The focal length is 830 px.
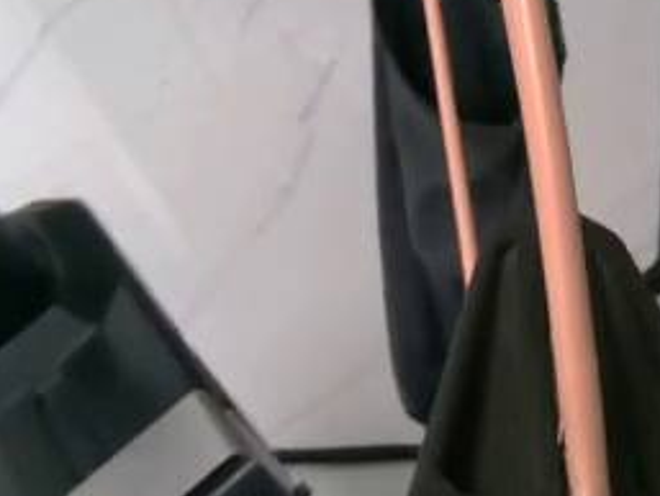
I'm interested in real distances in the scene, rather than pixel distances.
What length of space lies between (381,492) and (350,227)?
0.477m

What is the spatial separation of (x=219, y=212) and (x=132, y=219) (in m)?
0.165

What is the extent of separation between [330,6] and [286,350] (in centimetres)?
84.2

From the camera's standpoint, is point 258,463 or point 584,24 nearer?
point 258,463

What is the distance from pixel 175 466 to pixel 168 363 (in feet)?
0.214

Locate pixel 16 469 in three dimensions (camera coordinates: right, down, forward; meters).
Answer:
(-0.175, 0.126, 0.505)

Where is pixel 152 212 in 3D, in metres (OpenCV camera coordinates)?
(-0.310, -0.066, 1.572)

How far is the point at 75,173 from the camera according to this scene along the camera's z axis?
1.687 meters

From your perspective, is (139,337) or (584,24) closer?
(139,337)

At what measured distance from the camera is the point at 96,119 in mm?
1769

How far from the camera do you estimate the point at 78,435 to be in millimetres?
504

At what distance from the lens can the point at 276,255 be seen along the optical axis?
143.6cm

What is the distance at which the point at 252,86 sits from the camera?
1714 millimetres

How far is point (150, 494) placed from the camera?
18.41 inches

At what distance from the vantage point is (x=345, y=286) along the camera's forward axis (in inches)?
53.72

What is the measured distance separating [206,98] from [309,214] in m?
0.403

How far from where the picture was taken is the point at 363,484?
3.781 feet

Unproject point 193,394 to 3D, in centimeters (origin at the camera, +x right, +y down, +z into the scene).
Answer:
(-7.5, 8.3, 49.2)

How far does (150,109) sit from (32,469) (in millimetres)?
1325

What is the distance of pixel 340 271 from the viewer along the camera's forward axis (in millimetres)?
1385
